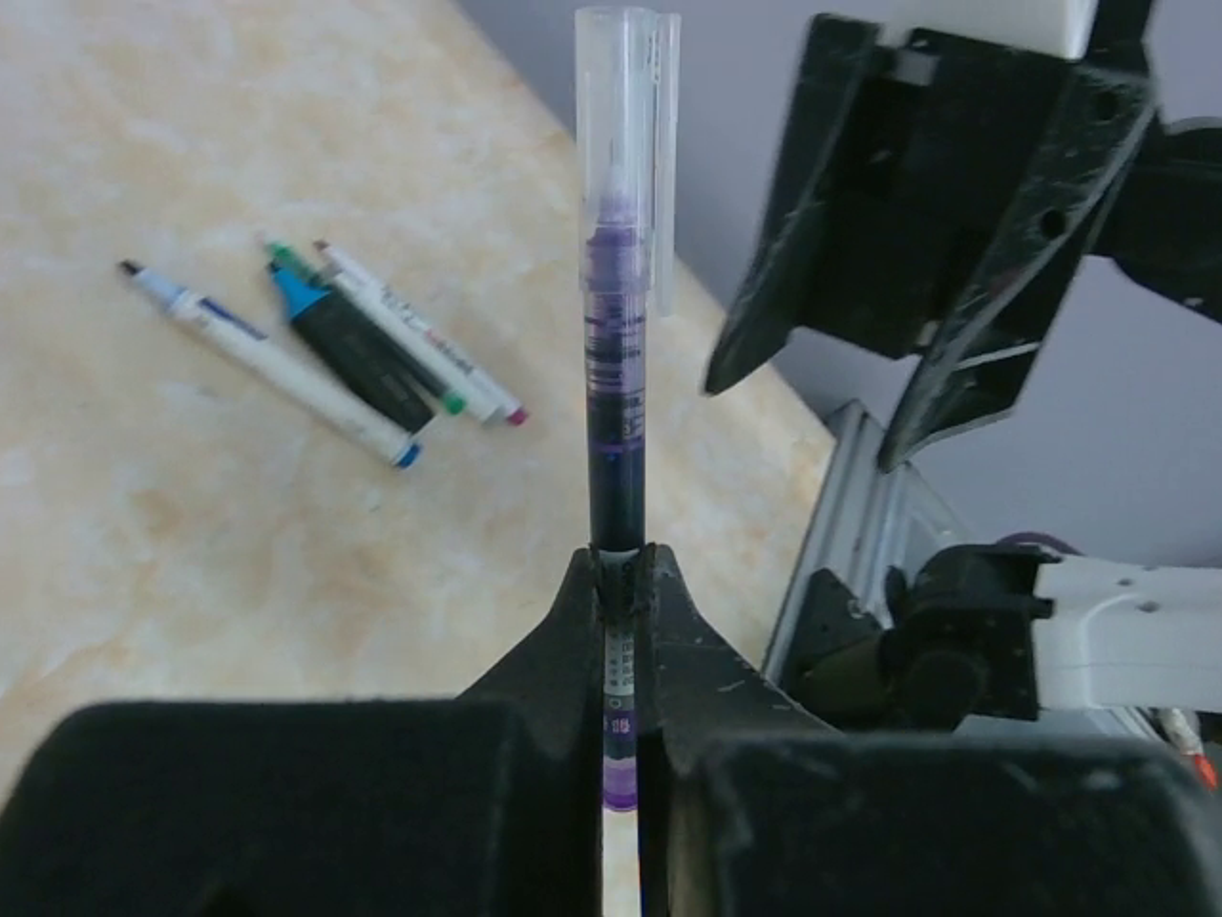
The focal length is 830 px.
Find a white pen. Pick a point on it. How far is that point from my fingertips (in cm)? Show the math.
Where the fingertips would meet: at (628, 566), depth ~ 14.9 cm
White pen: at (189, 310), depth ~ 33.1 cm
Forward = object depth - fingertip depth = 33.1 - 14.9 = 18.2 cm
Right of the fingertips ~ -17.7 cm
Down from the fingertips ~ -7.9 cm
Straight-line distance = sqrt(forward**2 + right**2 + down**2) = sqrt(18.2**2 + (-17.7)**2 + (-7.9)**2) = 26.6 cm
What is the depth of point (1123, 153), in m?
0.216
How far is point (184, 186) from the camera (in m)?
0.370
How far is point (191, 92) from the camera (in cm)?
39.7
